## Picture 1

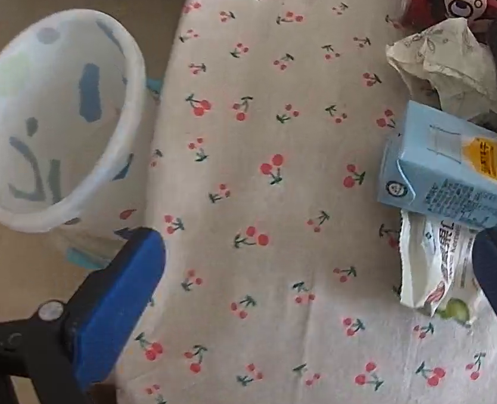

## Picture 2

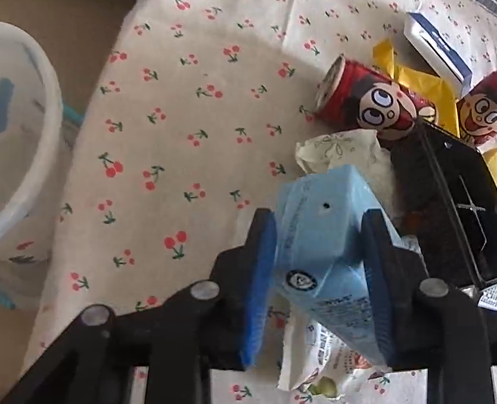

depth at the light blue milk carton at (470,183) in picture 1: 145 mm.
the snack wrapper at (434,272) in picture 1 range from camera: 163 mm.
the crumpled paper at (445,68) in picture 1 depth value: 173 mm.
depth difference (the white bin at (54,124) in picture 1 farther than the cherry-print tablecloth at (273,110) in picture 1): 153 mm.
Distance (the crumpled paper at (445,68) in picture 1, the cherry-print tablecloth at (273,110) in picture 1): 106 mm.
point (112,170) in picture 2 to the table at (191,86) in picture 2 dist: 84 mm.
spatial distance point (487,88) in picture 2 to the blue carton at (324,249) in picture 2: 267 mm.
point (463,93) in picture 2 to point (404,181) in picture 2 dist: 167 mm.
